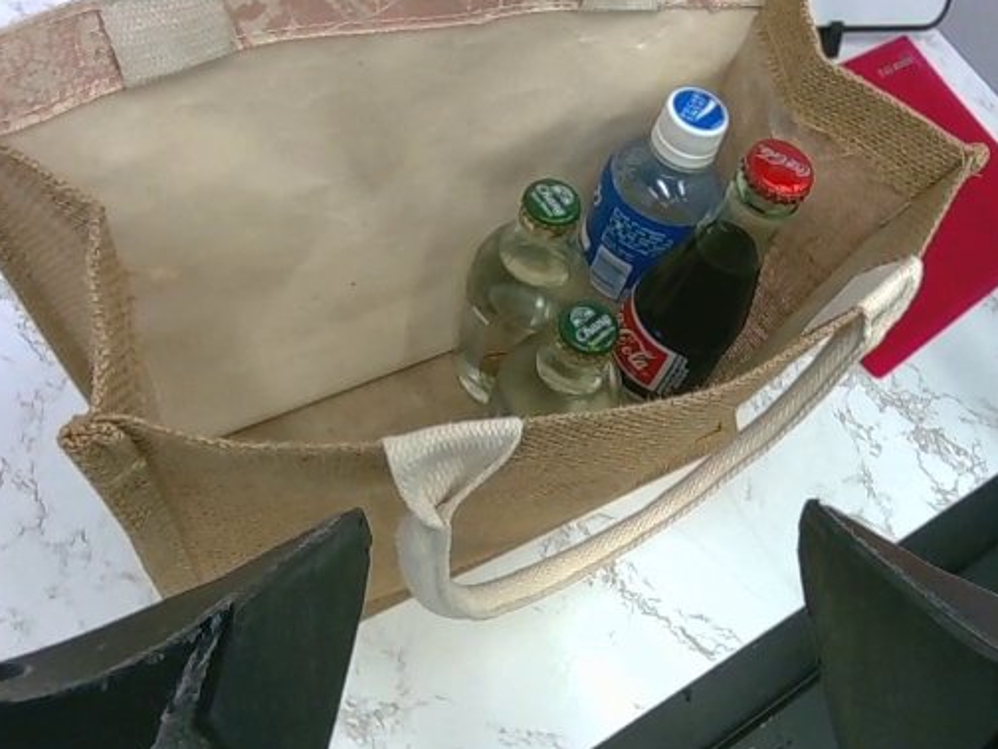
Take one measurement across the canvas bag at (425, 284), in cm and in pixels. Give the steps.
Physical size ≈ 32.7 cm
Endpoints: (16, 292), (917, 276)
Size in pixels = √((917 - 16)² + (292 - 276)²) = 901 px
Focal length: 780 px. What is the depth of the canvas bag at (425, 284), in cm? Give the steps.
Depth = focal length · physical size / size in pixels = 780 · 32.7 / 901 = 28.3 cm
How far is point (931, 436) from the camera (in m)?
0.56
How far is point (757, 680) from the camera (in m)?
0.46
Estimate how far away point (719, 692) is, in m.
0.45
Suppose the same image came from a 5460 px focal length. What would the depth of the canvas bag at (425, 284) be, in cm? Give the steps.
Depth = focal length · physical size / size in pixels = 5460 · 32.7 / 901 = 198.2 cm
